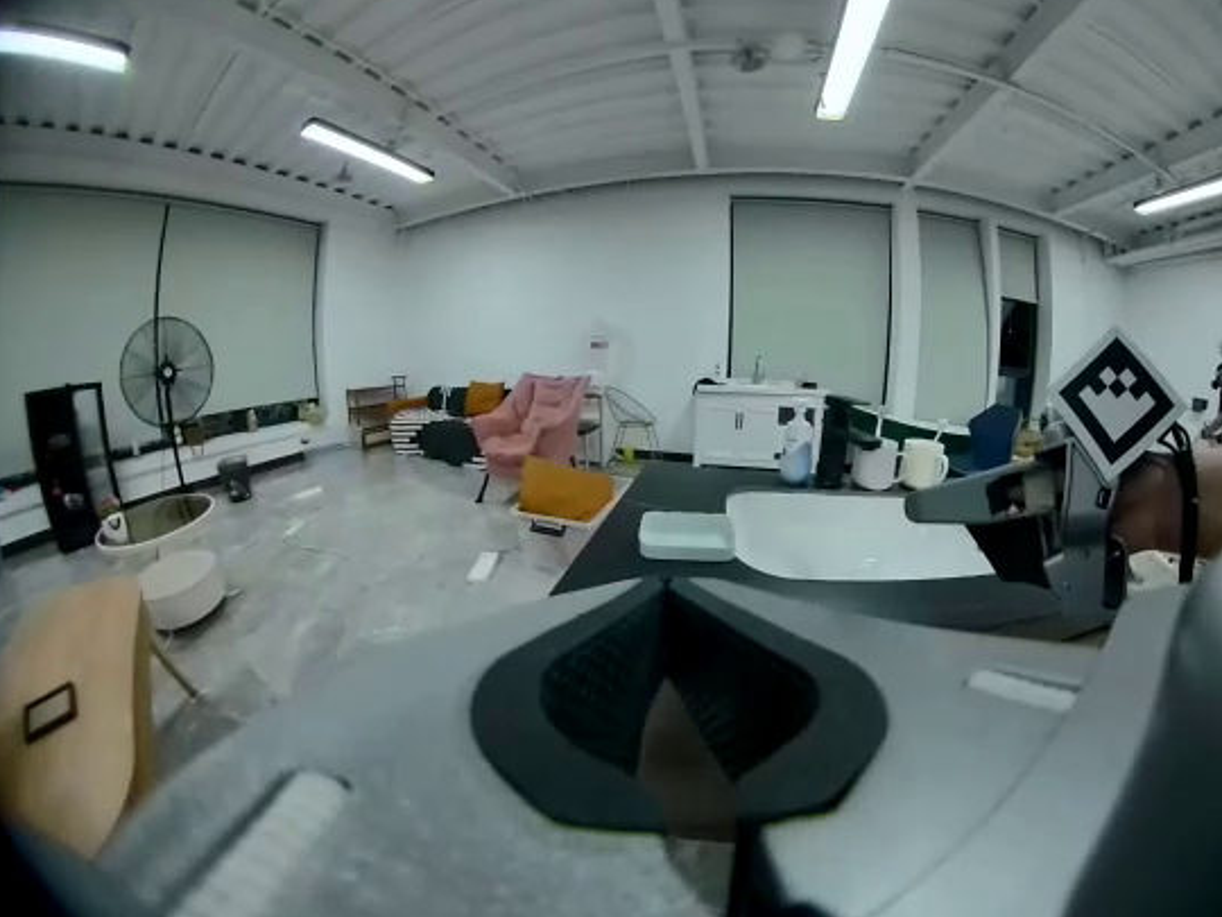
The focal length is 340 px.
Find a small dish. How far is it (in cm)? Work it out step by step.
Pixel: (684, 537)
Endpoints: (639, 537), (732, 537)
Size in pixels = 732 − 639 = 93 px
Actual size ≈ 11.9 cm
Depth = focal length × actual size / size in pixels = 340 × 11.9 / 93 = 43.5 cm
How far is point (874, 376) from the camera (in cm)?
292.3
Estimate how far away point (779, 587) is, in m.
0.349
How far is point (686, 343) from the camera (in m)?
3.110
